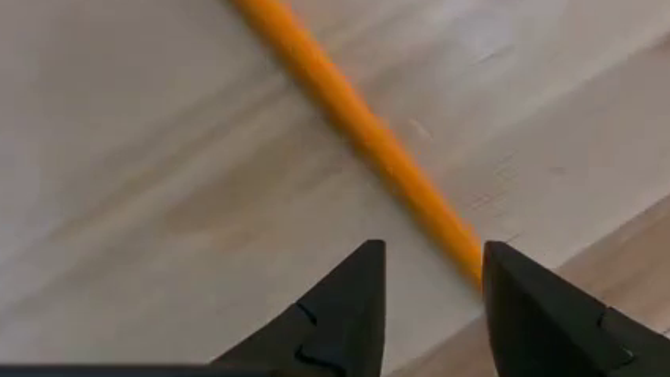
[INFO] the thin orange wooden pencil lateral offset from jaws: 0.038 meters to the left.
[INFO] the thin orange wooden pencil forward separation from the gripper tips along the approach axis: 0.019 meters.
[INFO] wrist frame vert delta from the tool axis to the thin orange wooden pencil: 0.051 meters up.
